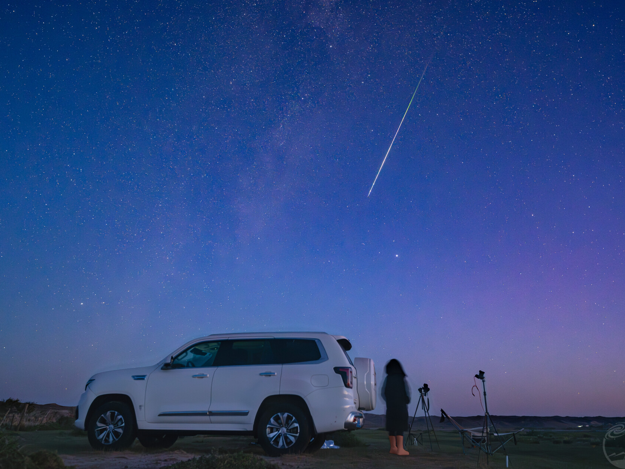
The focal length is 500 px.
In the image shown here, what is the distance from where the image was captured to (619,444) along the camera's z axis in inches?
704

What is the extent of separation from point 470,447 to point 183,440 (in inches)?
338

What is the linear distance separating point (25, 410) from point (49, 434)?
5.86 meters

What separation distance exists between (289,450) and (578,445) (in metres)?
14.7

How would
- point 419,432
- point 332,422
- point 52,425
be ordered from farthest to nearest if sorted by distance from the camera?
point 52,425 > point 419,432 > point 332,422

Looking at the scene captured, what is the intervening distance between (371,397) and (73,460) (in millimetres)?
5310

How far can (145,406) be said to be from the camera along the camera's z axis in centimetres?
920

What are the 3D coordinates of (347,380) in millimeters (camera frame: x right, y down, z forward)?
(605, 2594, 8801)

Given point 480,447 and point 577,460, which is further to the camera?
point 577,460

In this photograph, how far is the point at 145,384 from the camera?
9315 millimetres

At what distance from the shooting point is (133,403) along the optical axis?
9.27m

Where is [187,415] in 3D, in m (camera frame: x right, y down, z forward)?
(-2.29, 3.35, 9.05)

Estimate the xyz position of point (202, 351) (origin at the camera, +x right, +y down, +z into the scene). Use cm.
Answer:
(-212, 229, 958)

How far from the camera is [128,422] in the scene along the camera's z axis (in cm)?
919

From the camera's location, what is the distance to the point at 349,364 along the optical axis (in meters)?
9.23

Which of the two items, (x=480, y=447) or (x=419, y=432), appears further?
(x=419, y=432)

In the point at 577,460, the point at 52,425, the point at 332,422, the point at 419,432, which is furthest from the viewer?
the point at 52,425

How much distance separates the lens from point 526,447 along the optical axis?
1706 centimetres

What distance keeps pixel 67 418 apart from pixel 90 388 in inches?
545

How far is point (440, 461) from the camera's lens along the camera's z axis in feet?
31.8

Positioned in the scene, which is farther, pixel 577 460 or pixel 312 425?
pixel 577 460

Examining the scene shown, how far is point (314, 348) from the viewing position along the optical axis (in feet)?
30.3

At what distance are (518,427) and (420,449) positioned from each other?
3625 cm
